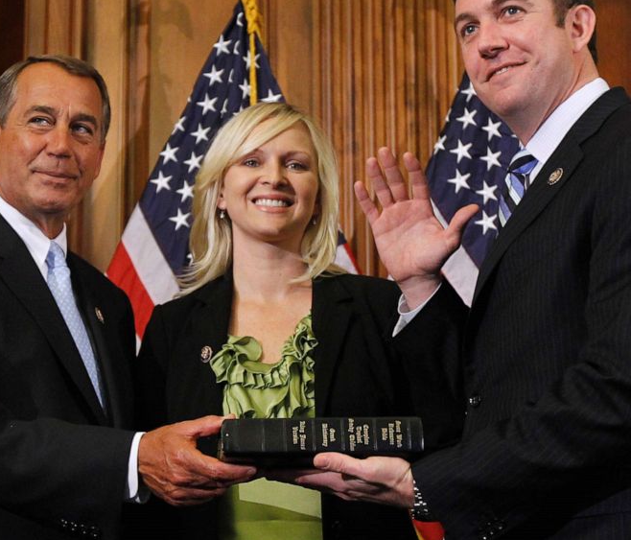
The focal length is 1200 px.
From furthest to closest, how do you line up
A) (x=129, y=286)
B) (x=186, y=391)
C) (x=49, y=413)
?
(x=129, y=286) > (x=186, y=391) > (x=49, y=413)

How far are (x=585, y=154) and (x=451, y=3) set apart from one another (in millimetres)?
2887

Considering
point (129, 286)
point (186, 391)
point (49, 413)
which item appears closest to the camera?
point (49, 413)

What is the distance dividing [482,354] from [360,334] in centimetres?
82

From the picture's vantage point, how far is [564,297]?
2144 mm

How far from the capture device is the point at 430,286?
2652mm

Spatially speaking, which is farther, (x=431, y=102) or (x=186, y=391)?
(x=431, y=102)

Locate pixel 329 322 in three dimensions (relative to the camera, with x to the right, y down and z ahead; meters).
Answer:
(0.04, 0.14, 3.10)

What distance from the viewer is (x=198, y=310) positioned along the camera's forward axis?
10.6ft

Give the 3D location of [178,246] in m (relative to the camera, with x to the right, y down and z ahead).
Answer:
(-0.53, -0.09, 4.65)

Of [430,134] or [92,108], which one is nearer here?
[92,108]

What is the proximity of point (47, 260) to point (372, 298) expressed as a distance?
2.80 feet

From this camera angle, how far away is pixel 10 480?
2.40 metres

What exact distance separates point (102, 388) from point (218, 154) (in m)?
0.87

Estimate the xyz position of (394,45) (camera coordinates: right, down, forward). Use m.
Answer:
(0.33, -0.94, 5.01)

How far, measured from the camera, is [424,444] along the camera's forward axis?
2.46 metres

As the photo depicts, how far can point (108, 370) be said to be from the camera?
282cm

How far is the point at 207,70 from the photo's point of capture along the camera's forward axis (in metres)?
4.81

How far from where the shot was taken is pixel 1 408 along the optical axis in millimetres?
2439

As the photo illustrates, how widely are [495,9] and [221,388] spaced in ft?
3.82

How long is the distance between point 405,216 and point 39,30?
9.70 feet

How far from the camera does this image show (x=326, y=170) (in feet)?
11.2
